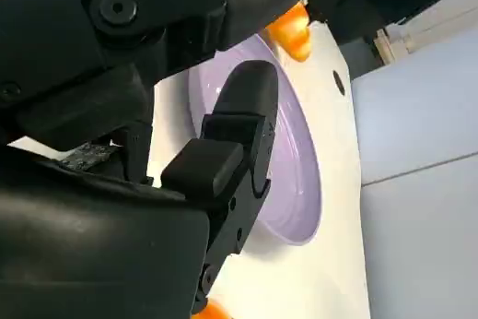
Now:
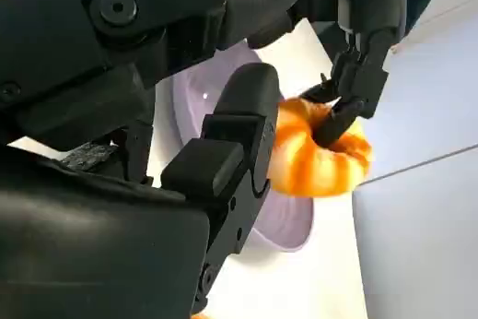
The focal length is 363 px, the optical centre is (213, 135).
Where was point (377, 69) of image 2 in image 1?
moved
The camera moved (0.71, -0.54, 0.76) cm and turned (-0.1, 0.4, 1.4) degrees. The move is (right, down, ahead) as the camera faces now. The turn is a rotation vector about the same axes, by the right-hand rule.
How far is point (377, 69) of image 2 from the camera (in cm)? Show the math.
Match in image 1: it moved, so can't triangulate
Depth ≈ 23.3 cm
